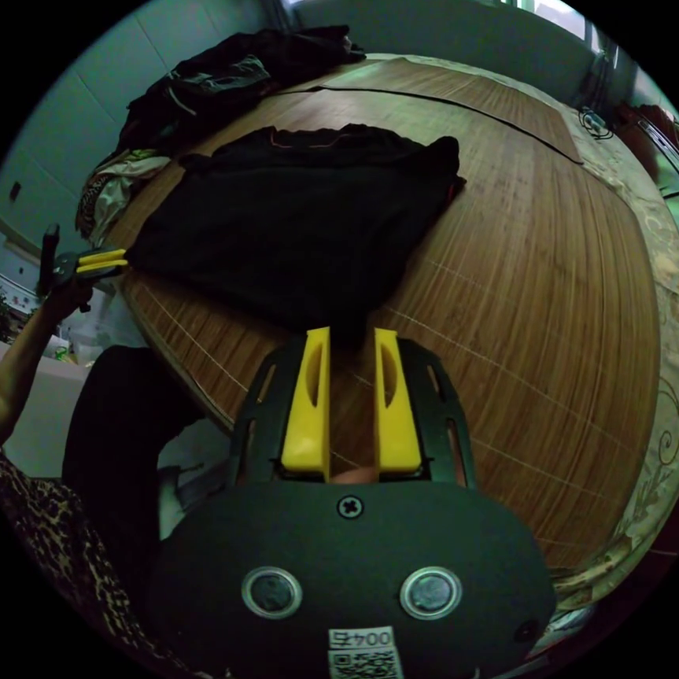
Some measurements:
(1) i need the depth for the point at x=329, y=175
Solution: Estimated at 9.6 in.
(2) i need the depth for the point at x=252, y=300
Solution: Estimated at 8.4 in.
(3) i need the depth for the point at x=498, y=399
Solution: Estimated at 6.0 in.
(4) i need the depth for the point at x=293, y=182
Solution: Estimated at 10.1 in.
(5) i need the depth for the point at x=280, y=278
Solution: Estimated at 8.5 in.
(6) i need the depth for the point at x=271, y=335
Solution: Estimated at 8.1 in.
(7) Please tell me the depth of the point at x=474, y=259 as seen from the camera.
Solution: Depth: 7.4 in.
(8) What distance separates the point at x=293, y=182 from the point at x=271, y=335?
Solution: About 8.6 in apart.
